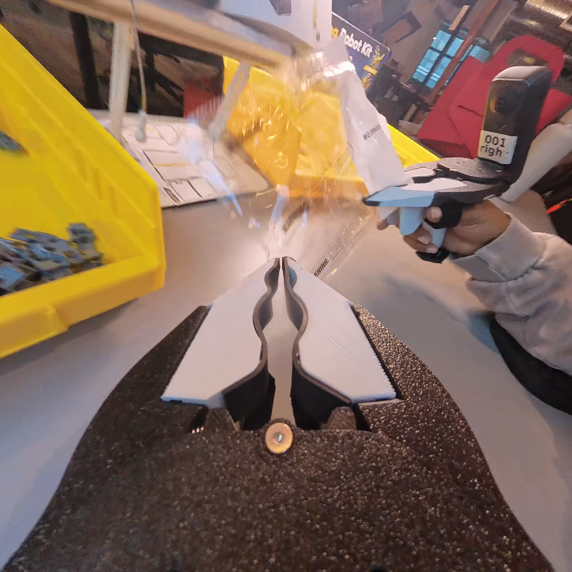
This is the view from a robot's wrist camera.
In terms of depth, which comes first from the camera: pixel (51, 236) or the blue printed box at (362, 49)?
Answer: pixel (51, 236)
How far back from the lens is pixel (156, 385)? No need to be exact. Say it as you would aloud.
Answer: seven centimetres
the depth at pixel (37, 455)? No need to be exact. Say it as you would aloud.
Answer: thirteen centimetres
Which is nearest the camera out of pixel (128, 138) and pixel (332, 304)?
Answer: pixel (332, 304)
